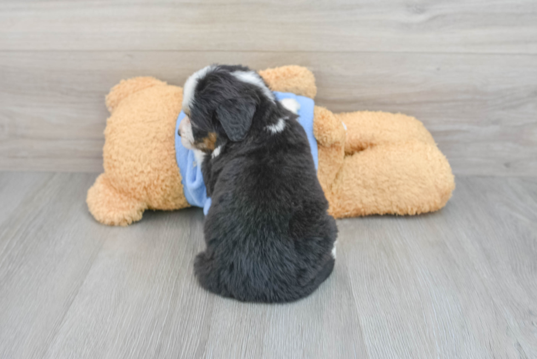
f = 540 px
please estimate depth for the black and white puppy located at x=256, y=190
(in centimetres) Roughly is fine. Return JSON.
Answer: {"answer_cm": 58}
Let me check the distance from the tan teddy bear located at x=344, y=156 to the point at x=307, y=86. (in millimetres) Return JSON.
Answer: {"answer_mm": 111}
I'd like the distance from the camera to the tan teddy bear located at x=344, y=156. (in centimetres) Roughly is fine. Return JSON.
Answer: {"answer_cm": 75}
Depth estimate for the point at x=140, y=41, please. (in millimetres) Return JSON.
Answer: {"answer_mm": 740}
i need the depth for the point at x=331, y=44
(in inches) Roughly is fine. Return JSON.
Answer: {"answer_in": 29}
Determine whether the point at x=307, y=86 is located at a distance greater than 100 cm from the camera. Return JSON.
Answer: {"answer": false}
